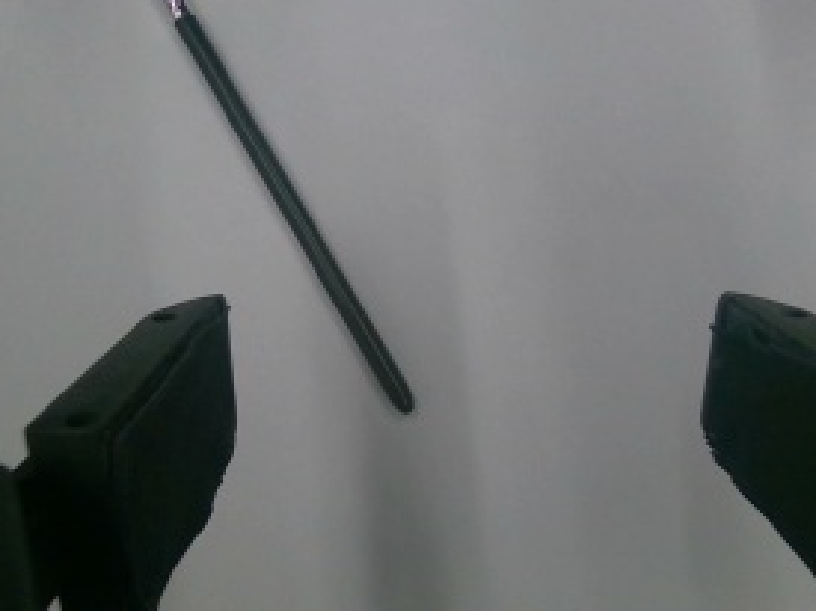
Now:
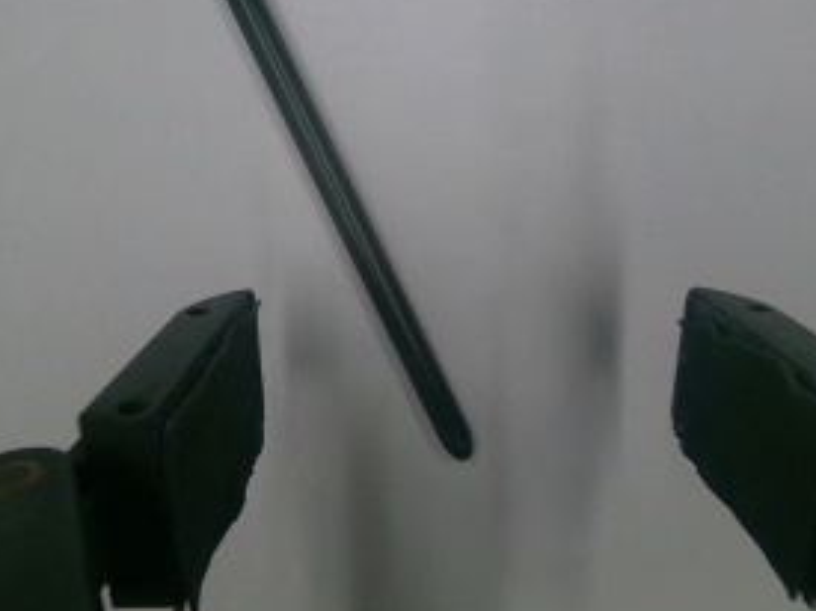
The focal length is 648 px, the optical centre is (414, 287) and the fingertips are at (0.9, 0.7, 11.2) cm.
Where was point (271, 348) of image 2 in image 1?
[243, 354]
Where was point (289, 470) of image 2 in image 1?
[264, 473]
